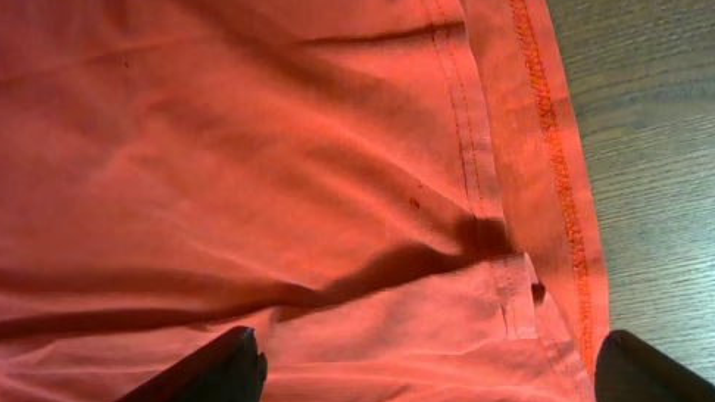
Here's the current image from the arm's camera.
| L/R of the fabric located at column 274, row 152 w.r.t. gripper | left |
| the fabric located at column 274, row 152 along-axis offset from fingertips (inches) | 6 |
